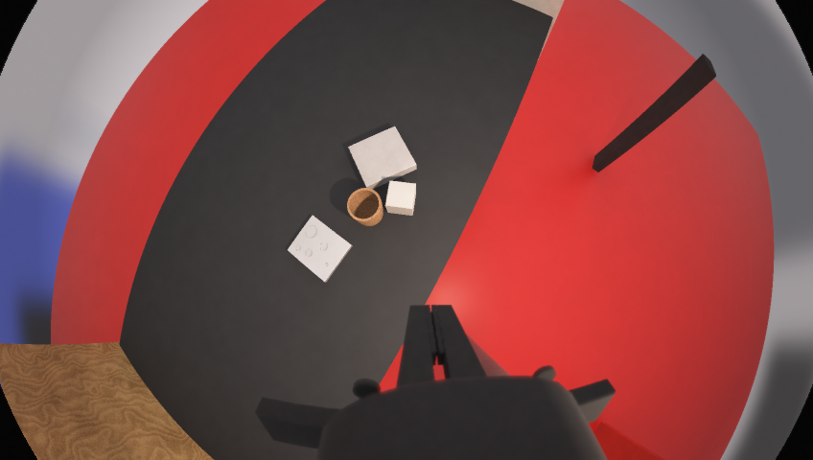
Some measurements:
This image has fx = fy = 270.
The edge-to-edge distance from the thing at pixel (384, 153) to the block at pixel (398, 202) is 1.5 centimeters.
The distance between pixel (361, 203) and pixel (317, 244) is 10.2 centimeters.
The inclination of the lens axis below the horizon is 77°.
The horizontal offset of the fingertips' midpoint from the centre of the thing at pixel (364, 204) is 15.9 centimeters.
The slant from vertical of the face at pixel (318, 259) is 90°.
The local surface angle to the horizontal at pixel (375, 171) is 0°.
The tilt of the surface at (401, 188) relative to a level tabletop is 0°.
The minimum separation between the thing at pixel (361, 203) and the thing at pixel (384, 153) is 1.4 centimeters.
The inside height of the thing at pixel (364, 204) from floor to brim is 4.4 centimeters.
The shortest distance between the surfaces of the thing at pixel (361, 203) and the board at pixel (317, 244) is 3.7 centimeters.
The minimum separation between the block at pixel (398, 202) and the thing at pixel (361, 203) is 0.5 centimeters.
